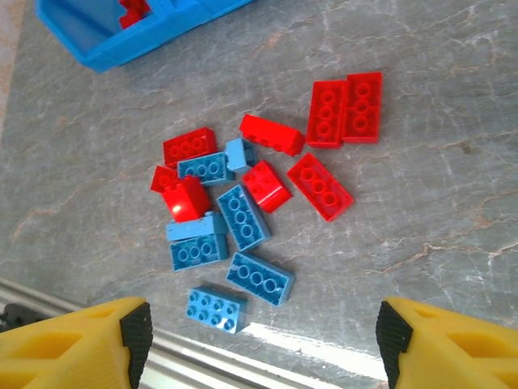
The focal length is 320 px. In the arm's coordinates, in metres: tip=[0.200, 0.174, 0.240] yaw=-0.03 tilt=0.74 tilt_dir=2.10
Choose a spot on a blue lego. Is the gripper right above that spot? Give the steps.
Blue lego: at (260, 277)
Where the gripper would land: (368, 262)
Offset right in the image: about -0.106 m
Offset up in the image: about -0.017 m
Image right, in the arm's axes = (cos(yaw), sin(yaw)) = (cos(-0.03), sin(-0.03)) = (1.000, -0.030)
Image up, in the arm's axes = (-sin(yaw), cos(yaw)) = (0.030, 1.000)
Move = offset right * image right + offset up * image up = -0.106 * (1.000, -0.030) + (-0.017) * (0.030, 1.000) = (-0.107, -0.014) m
New position = tip + move = (0.200, 0.174) + (-0.107, -0.014) = (0.093, 0.160) m
Distance to move = sqrt((-0.107)^2 + (-0.014)^2) = 0.108 m
Lined up (within 0.02 m)? 0.108 >= 0.02, so no
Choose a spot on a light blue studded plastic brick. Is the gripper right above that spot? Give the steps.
Light blue studded plastic brick: at (222, 311)
Where the gripper would land: (368, 262)
Offset right in the image: about -0.148 m
Offset up in the image: about -0.053 m
Image right, in the arm's axes = (cos(yaw), sin(yaw)) = (cos(-0.03), sin(-0.03)) = (1.000, -0.030)
Image up, in the arm's axes = (-sin(yaw), cos(yaw)) = (0.030, 1.000)
Move = offset right * image right + offset up * image up = -0.148 * (1.000, -0.030) + (-0.053) * (0.030, 1.000) = (-0.150, -0.049) m
New position = tip + move = (0.200, 0.174) + (-0.150, -0.049) = (0.050, 0.125) m
Distance to move = sqrt((-0.150)^2 + (-0.049)^2) = 0.158 m
Lined up (within 0.02 m)? 0.158 >= 0.02, so no
